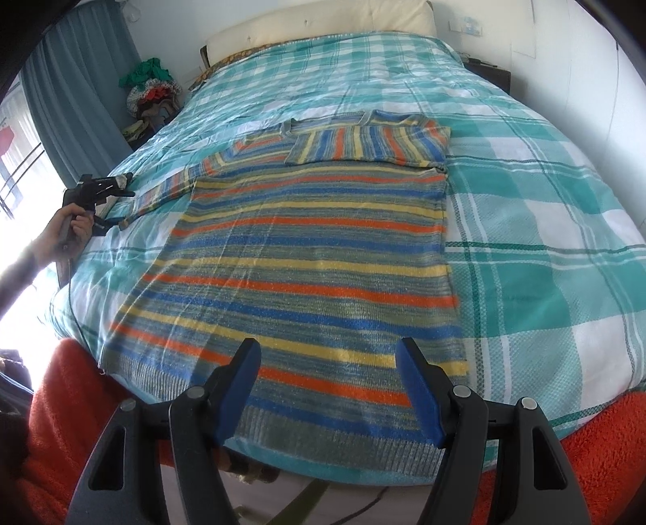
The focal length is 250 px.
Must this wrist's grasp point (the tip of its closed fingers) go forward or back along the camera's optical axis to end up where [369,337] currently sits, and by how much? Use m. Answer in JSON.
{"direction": "forward", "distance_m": 0.046}

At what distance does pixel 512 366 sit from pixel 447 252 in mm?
114

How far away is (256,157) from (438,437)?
1.476 ft

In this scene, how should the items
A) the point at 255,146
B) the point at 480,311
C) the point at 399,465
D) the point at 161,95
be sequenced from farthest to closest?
the point at 161,95 → the point at 255,146 → the point at 480,311 → the point at 399,465

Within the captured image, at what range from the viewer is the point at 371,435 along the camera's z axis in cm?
14.0

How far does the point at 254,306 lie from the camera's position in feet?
0.685

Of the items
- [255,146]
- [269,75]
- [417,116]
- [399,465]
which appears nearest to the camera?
[399,465]

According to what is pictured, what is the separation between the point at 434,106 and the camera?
1.301 ft

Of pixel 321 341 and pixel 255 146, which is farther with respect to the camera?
pixel 255 146

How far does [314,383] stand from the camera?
164 mm

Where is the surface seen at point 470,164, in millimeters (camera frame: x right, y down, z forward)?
(197, -155, 272)

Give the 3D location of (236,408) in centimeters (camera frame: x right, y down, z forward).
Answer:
(-3.3, 4.8, 7.8)

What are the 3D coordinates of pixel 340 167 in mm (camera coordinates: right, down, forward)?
(19, -145, 305)

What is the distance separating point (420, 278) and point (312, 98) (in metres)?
0.619

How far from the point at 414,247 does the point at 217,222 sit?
9.43 inches

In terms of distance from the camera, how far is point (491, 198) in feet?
0.756

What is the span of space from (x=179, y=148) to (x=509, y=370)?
88.1 centimetres

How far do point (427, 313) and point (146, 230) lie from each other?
0.441 metres

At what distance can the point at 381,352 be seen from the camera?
0.167 meters

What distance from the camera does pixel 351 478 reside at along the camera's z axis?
13.8 cm

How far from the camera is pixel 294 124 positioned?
0.436m

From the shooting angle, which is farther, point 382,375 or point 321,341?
point 321,341

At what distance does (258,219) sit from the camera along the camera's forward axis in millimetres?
272

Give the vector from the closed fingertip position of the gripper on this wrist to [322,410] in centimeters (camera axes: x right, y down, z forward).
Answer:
(-0.4, 5.4, 2.4)

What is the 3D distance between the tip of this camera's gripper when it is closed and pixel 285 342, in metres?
0.066

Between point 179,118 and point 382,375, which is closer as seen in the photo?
point 382,375

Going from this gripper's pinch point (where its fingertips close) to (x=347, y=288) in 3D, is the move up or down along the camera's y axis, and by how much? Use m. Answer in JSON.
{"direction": "up", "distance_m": 0.028}
